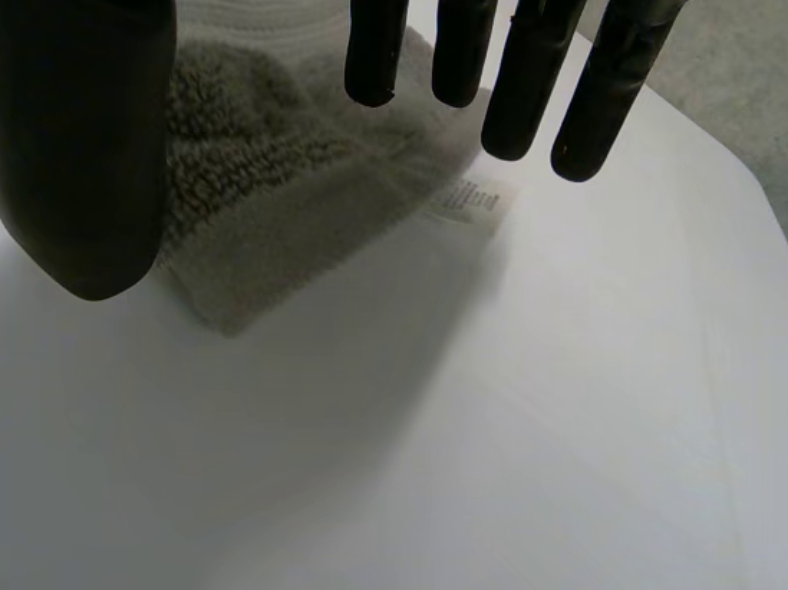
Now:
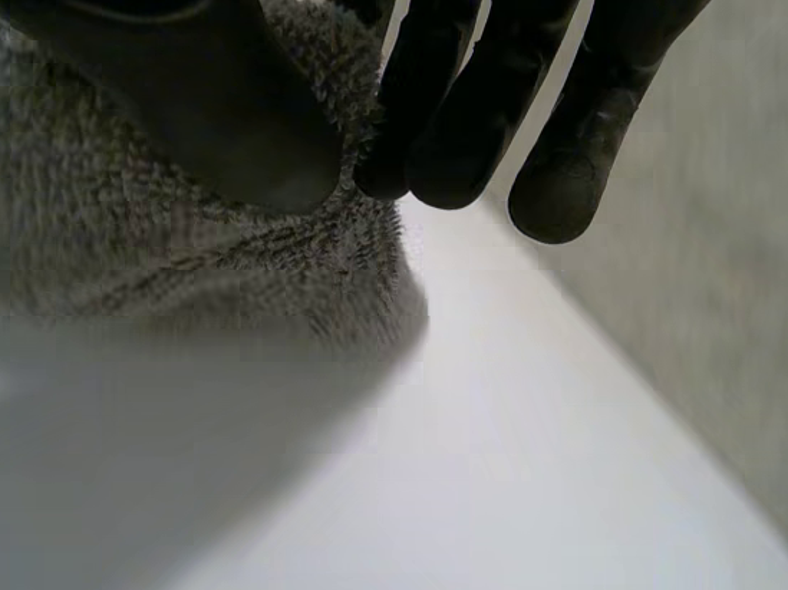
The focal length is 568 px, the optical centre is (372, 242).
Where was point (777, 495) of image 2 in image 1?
[723, 102]
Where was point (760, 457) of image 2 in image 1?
[705, 69]
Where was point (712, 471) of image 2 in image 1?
[661, 95]
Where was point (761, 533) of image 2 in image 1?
[710, 138]
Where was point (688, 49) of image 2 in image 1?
out of view
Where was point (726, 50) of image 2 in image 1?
out of view
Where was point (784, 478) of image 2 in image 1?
[729, 83]
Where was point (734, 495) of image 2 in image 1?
[683, 112]
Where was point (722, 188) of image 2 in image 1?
out of view
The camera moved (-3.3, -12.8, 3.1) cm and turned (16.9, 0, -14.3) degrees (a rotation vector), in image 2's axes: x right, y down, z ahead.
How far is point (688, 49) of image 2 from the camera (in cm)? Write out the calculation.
Same point in image 1: out of view, so can't triangulate
Depth ≈ 53.2 cm
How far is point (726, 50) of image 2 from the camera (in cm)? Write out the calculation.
Same point in image 1: out of view, so can't triangulate
Depth ≈ 51.9 cm
